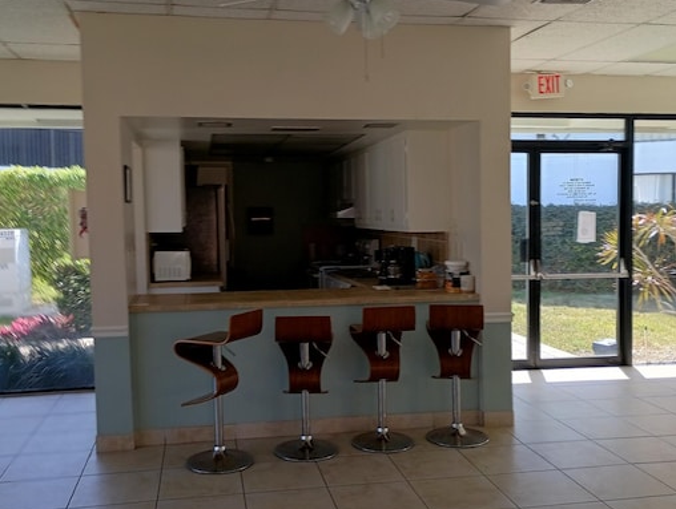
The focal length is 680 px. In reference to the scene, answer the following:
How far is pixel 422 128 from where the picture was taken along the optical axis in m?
5.01

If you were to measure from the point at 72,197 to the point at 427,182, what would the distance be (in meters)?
2.72

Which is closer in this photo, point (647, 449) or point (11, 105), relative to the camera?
point (647, 449)

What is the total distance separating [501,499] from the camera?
3.60 m

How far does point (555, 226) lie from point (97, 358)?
4.26m

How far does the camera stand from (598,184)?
649cm

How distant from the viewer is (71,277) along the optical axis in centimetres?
585

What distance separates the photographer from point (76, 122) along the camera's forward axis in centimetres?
571

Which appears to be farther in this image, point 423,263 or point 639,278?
point 639,278

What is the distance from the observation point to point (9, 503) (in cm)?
358

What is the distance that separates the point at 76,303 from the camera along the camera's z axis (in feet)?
19.3

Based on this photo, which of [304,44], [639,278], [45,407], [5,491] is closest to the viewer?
[5,491]

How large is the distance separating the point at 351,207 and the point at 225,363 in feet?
10.3

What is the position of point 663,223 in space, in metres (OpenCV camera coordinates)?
(3.13, -0.30, 6.63)

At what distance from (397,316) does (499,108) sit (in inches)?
64.5

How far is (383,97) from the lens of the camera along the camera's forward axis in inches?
180

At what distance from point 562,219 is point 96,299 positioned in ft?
14.0

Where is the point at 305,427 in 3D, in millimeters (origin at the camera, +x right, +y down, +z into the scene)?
(-208, 1098, 4322)

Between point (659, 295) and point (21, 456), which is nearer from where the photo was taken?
point (21, 456)

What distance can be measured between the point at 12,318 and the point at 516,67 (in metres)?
4.86

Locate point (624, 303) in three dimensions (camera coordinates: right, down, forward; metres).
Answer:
(2.73, 0.47, 6.56)

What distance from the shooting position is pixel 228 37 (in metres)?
4.35

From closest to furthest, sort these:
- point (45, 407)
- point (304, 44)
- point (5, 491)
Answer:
point (5, 491), point (304, 44), point (45, 407)
